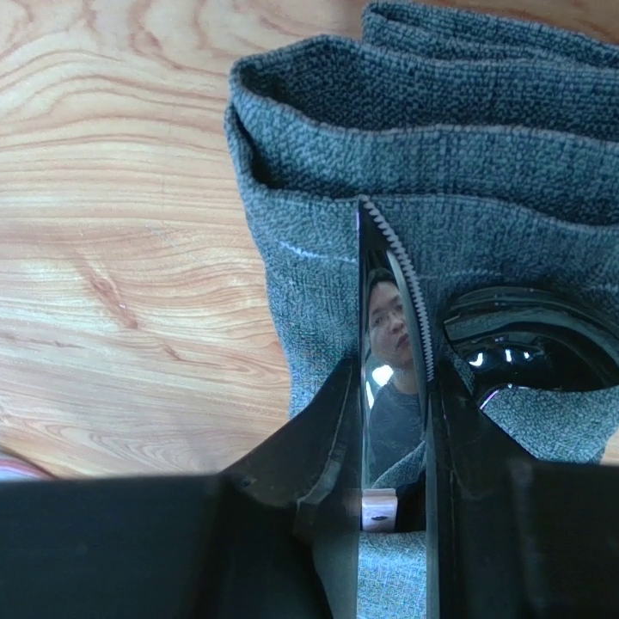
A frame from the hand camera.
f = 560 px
Do you know how far the fingertips are from the silver knife at (389, 310)? (Unit: cm) Round it.
Answer:
roughly 4 cm
